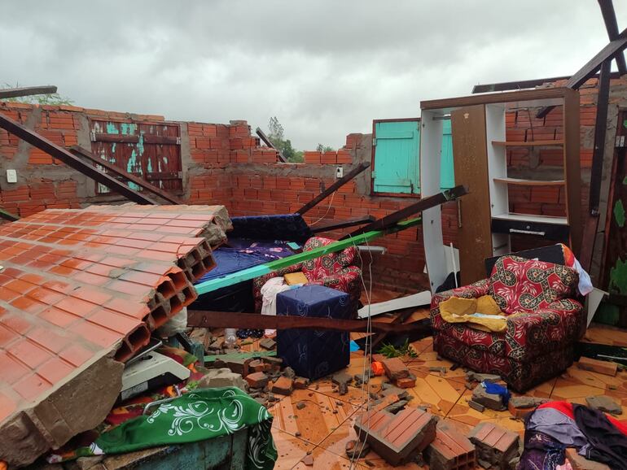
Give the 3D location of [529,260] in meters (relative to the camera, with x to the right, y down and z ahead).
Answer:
(2.02, 0.24, 4.04)

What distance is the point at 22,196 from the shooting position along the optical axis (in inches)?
208

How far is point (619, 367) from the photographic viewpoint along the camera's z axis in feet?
12.3

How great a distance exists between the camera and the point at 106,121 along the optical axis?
5.91 meters

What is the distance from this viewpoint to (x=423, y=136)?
4.84 metres

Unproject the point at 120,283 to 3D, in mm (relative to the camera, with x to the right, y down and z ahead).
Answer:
(-805, 203, 1809)

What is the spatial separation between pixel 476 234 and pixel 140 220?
11.2 ft

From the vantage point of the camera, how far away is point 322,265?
16.8 ft

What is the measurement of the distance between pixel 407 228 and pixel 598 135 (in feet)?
7.54

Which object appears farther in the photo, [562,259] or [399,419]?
[562,259]

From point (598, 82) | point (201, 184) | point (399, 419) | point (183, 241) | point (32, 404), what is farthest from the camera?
point (201, 184)

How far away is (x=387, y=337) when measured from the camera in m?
4.26

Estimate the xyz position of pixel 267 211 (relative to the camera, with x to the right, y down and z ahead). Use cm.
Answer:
(-76, -40, 719)

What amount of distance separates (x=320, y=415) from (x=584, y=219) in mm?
3591

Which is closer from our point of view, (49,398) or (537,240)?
(49,398)

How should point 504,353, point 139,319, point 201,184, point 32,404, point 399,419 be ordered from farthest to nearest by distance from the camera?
point 201,184 > point 504,353 > point 399,419 > point 139,319 > point 32,404

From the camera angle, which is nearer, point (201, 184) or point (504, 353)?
point (504, 353)

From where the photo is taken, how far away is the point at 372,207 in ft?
19.7

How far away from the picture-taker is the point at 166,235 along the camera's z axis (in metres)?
2.23

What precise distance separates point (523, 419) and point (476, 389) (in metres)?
0.37

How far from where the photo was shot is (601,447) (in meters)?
2.13

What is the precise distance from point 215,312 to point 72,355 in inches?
61.8

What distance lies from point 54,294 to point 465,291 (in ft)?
11.1
